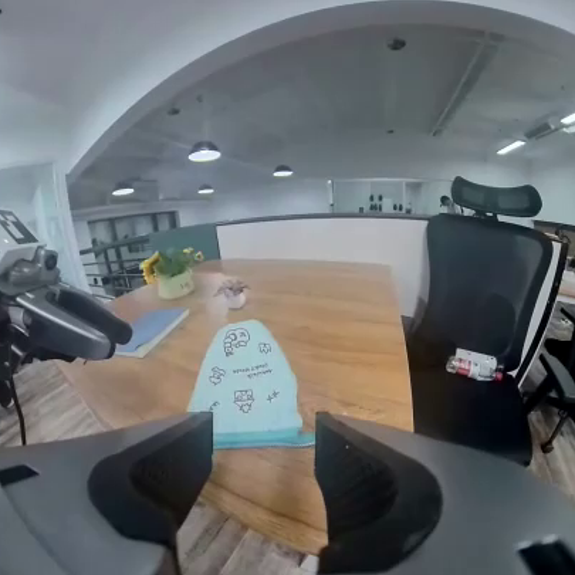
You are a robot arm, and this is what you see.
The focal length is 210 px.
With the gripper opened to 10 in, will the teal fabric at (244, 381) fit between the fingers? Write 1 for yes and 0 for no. 1
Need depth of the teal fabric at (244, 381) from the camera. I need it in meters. 0.259 m
